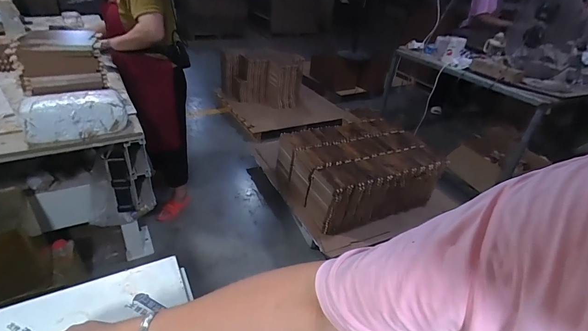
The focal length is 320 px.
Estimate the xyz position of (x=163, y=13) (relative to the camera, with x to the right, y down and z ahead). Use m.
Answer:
(-0.553, -0.640, 1.366)

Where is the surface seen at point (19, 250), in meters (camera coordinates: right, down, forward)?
(-0.954, 0.296, 1.119)

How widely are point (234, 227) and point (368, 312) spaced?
1894 mm

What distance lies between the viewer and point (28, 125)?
2.761 ft

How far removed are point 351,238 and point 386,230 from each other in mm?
266

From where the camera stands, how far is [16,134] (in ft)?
2.93

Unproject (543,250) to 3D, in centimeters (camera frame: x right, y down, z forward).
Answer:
(13.4, 4.6, 17.5)

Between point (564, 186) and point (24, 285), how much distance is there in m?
1.56

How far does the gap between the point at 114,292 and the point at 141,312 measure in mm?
68

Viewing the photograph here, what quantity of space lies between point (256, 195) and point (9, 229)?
1480mm

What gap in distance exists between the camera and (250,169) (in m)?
2.60

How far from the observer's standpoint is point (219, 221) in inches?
82.79

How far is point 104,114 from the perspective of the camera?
0.92 metres

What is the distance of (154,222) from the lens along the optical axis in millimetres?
1969

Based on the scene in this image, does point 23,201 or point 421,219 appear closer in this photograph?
point 23,201

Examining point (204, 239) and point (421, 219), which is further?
point (421, 219)

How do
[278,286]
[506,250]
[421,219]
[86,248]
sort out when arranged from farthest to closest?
[421,219] → [86,248] → [278,286] → [506,250]

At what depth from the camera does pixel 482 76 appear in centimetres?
235.2

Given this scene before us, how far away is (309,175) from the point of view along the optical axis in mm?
1919

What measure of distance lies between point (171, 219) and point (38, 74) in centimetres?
122.5

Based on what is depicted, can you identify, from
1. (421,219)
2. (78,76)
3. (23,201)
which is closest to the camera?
(78,76)

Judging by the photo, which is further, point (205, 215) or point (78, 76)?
point (205, 215)

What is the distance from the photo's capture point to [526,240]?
18.4cm
